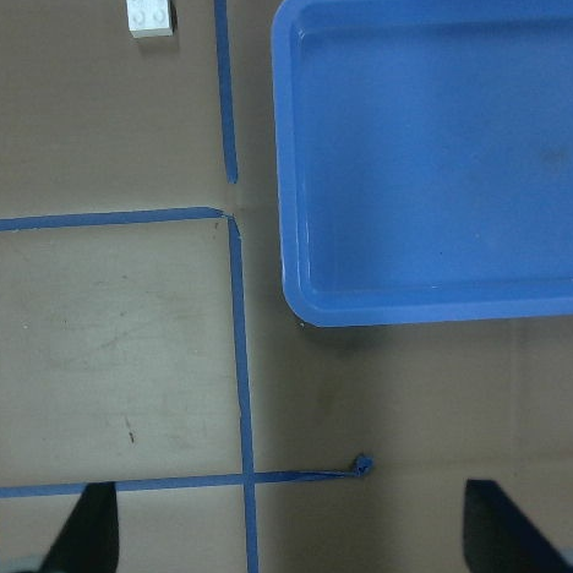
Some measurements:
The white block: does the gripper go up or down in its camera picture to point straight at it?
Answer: Up
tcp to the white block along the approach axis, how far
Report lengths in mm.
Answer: 314 millimetres
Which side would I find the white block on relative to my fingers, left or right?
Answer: Left
